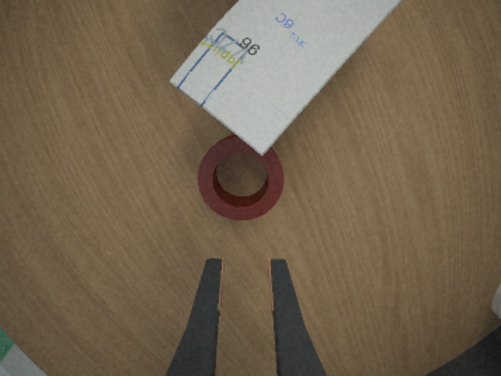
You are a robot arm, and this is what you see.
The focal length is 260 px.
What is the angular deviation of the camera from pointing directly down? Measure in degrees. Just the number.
17

